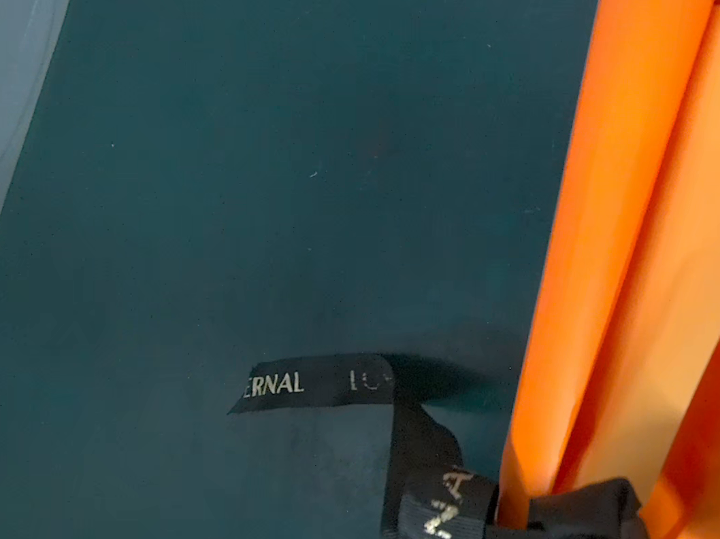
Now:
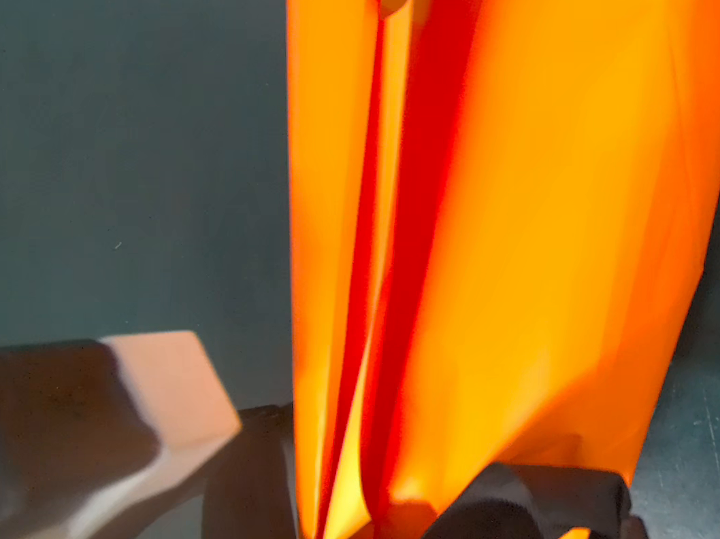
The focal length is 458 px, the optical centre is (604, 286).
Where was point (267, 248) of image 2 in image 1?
[454, 208]
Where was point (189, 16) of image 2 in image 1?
out of view
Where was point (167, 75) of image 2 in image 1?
[375, 20]
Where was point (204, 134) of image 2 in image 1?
[405, 83]
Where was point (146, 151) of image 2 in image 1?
[343, 90]
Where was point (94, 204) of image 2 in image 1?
[283, 132]
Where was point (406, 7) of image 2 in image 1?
out of view
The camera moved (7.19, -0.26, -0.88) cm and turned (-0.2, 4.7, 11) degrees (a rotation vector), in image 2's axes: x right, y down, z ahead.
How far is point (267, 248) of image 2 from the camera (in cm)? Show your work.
Match in image 1: (454, 208)
Lens distortion: small
Corrected for the turn = (454, 208) rotated by (0.2, -4.7, -11) degrees = (398, 239)
Parallax in x = 398 - 267 = 131 px
Pixels from centre = 398 - 604 = -206 px
Depth = (focal length * move right - pixels from centre * move ahead) / parallax = (458 * 7.19 - (-206) * (-0.88)) / 131 = (3293.02 - 181.28) / 131 = 3111.74 / 131 = 23.8 cm
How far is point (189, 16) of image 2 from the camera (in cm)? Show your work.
Match in image 1: out of view, so can't triangulate
Depth by eye: about 26.2 cm
